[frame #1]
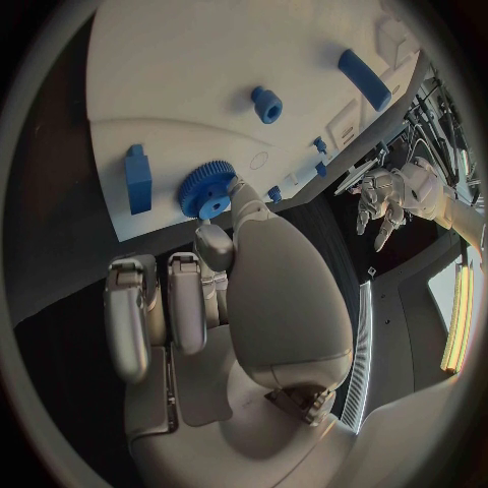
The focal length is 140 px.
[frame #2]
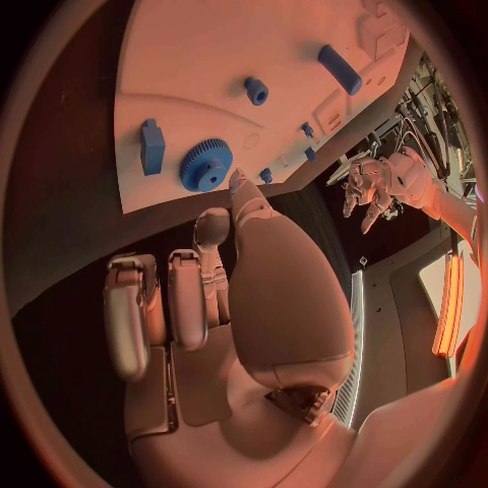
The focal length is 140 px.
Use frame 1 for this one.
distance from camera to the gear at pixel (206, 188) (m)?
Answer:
0.110 metres
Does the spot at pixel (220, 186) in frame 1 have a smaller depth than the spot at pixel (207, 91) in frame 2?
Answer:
nope
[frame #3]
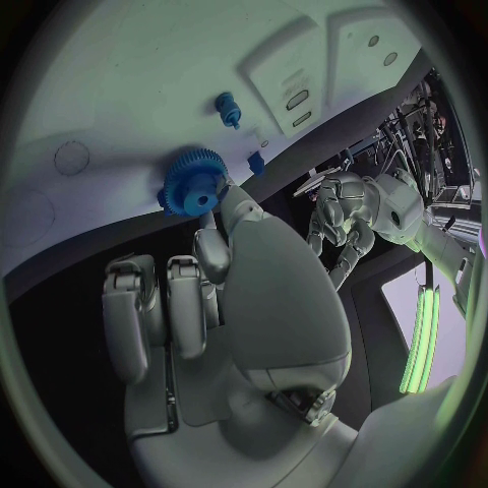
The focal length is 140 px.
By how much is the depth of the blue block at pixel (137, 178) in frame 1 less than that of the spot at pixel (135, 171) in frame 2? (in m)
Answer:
0.042 metres
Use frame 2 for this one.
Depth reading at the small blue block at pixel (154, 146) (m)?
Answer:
0.061 metres
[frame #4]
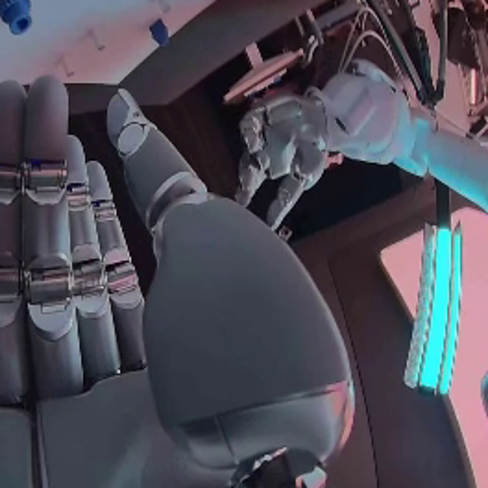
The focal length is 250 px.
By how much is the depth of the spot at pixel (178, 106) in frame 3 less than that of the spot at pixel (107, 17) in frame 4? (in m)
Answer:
0.108 metres
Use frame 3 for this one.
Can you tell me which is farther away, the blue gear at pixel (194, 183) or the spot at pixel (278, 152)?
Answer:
the spot at pixel (278, 152)
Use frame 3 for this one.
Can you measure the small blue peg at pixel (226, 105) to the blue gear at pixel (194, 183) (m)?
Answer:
0.054 metres
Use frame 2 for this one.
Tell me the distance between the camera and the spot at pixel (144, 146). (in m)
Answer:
0.061 metres
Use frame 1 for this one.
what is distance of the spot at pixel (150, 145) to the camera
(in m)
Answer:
0.062 metres
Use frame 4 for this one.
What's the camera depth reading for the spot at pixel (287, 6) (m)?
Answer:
0.469 metres
